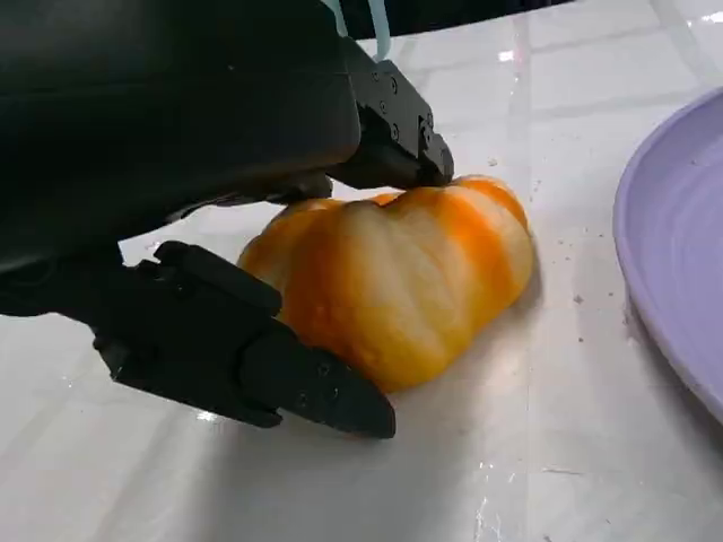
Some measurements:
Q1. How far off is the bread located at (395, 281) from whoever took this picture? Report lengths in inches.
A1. 4.7 in, roughly.

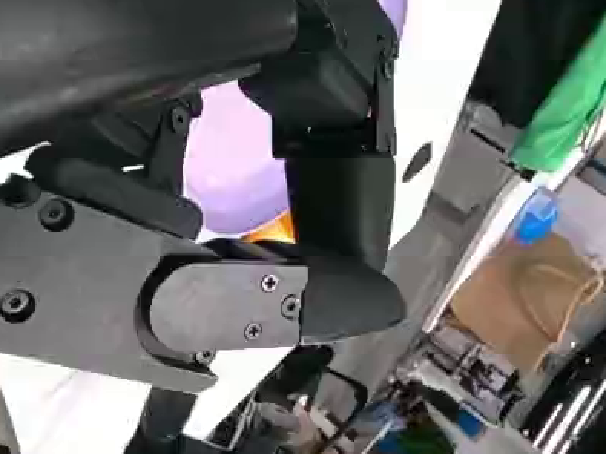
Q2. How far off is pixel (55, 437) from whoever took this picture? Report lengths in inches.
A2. 16.7 in, roughly.

